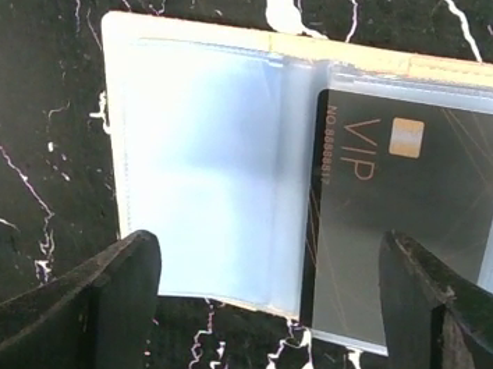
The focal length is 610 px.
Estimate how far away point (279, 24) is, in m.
0.18
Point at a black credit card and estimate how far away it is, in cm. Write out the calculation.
Position in the image: (407, 156)
Opposite edges: (310, 210), (489, 237)
Apparent span = sqrt((489 - 310)^2 + (237 - 210)^2) = 181 px
Actual span: about 5.5 cm
Depth = focal length * actual span / apparent span = 610 * 5.5 / 181 = 18.5 cm
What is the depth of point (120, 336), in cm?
12.2
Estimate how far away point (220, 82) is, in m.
0.19
